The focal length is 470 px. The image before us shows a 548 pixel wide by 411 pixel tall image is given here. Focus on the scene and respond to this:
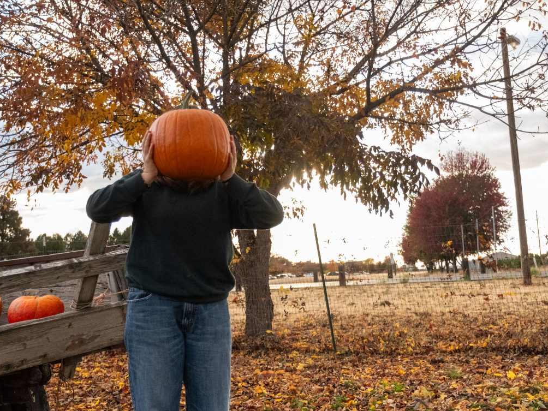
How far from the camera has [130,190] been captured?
6.36ft

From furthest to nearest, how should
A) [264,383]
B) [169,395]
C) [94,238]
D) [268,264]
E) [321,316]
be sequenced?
[321,316] > [268,264] > [264,383] > [94,238] > [169,395]

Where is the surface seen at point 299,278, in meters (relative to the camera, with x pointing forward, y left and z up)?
(9.54, -0.51, -1.47)

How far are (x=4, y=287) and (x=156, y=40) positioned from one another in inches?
178

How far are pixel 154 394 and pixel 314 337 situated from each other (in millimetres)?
6521

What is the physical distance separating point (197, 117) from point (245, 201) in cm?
51

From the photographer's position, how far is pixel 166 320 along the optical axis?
185 cm

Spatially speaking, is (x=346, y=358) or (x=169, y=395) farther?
(x=346, y=358)

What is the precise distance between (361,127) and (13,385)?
18.4 feet

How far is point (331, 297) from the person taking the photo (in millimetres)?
12409

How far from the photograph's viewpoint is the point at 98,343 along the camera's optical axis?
8.85 feet

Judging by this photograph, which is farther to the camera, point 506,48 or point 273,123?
point 506,48

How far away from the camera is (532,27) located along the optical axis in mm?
7572

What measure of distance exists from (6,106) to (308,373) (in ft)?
18.0

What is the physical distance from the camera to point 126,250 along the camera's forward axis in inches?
109

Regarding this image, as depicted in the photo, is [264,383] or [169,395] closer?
[169,395]

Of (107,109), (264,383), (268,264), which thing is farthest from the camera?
(268,264)

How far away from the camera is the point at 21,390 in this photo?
2650 millimetres

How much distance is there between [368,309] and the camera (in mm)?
11047

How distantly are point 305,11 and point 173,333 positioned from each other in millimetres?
6563

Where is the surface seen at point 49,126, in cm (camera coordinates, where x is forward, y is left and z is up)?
(716, 339, 119)

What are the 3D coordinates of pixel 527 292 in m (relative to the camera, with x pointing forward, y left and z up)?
(11.43, -6.08, -2.08)

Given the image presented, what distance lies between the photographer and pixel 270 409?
4.52m
